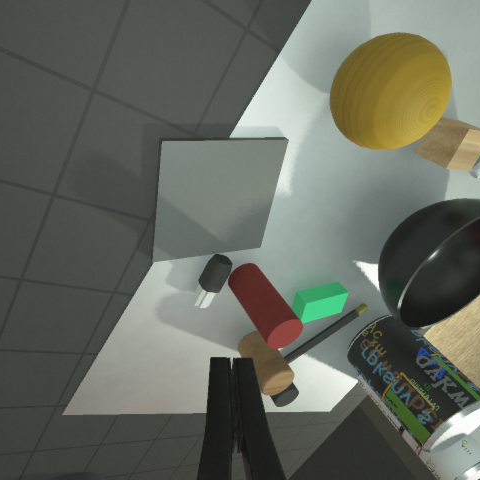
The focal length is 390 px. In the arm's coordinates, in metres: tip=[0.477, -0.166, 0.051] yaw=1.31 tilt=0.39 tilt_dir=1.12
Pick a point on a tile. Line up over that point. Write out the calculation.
Tile: at (213, 194)
Going straight down, the gripper lands at: (142, 203)
Offset right in the picture ≈ 0.041 m
Offset up in the picture ≈ 0.002 m
Picture right, in the arm's axes = (cos(yaw), sin(yaw)) = (cos(1.31), sin(1.31)) = (0.258, 0.966)
Picture up, in the arm's axes = (-sin(yaw), cos(yaw)) = (-0.966, 0.258)
Move = offset right × picture right + offset up × picture up = 0.041 × (0.258, 0.966) + 0.002 × (-0.966, 0.258) = (0.009, 0.040) m
New position = tip + move = (0.477, -0.166) + (0.009, 0.040) = (0.486, -0.126) m
Distance to move = √(0.009² + 0.040²) = 0.041 m
Lined up before moving (within 0.02 m)? 0.041 ≥ 0.02, so no
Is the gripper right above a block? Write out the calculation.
Block: at (319, 301)
Going straight down, the gripper lands at: (142, 203)
Offset right in the picture ≈ 0.136 m
Offset up in the picture ≈ -0.111 m
Picture right, in the arm's axes = (cos(yaw), sin(yaw)) = (cos(1.31), sin(1.31)) = (0.258, 0.966)
Picture up, in the arm's axes = (-sin(yaw), cos(yaw)) = (-0.966, 0.258)
Move = offset right × picture right + offset up × picture up = 0.136 × (0.258, 0.966) + (-0.111) × (-0.966, 0.258) = (0.142, 0.103) m
New position = tip + move = (0.477, -0.166) + (0.142, 0.103) = (0.619, -0.063) m
Distance to move = √(0.142² + 0.103²) = 0.175 m
Lined up (within 0.02 m)? 0.175 ≥ 0.02, so no
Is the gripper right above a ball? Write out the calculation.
Ball: at (390, 91)
Going straight down, the gripper lands at: (142, 203)
Offset right in the picture ≈ 0.107 m
Offset up in the picture ≈ 0.066 m
Picture right, in the arm's axes = (cos(yaw), sin(yaw)) = (cos(1.31), sin(1.31)) = (0.258, 0.966)
Picture up, in the arm's axes = (-sin(yaw), cos(yaw)) = (-0.966, 0.258)
Move = offset right × picture right + offset up × picture up = 0.107 × (0.258, 0.966) + 0.066 × (-0.966, 0.258) = (-0.036, 0.120) m
New position = tip + move = (0.477, -0.166) + (-0.036, 0.120) = (0.441, -0.046) m
Distance to move = √((-0.036)² + 0.120²) = 0.125 m
Lined up (within 0.02 m)? 0.125 ≥ 0.02, so no
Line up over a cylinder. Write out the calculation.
Cylinder: at (265, 306)
Going straight down, the gripper lands at: (142, 203)
Offset right in the picture ≈ 0.065 m
Offset up in the picture ≈ -0.064 m
Picture right, in the arm's axes = (cos(yaw), sin(yaw)) = (cos(1.31), sin(1.31)) = (0.258, 0.966)
Picture up, in the arm's axes = (-sin(yaw), cos(yaw)) = (-0.966, 0.258)
Move = offset right × picture right + offset up × picture up = 0.065 × (0.258, 0.966) + (-0.064) × (-0.966, 0.258) = (0.079, 0.046) m
New position = tip + move = (0.477, -0.166) + (0.079, 0.046) = (0.556, -0.120) m
Distance to move = √(0.079² + 0.046²) = 0.091 m
Lined up before moving (within 0.02 m)? 0.091 ≥ 0.02, so no
